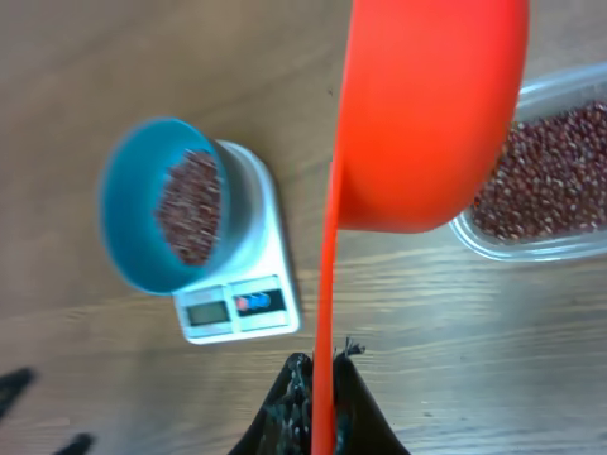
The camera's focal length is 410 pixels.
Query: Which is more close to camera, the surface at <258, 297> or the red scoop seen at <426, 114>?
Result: The red scoop seen at <426, 114>
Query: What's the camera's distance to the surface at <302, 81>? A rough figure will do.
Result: 44 cm
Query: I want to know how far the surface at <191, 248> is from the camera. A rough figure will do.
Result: 44 cm
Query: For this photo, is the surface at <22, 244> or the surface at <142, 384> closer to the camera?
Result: The surface at <142, 384>
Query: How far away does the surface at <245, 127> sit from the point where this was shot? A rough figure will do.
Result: 48 cm
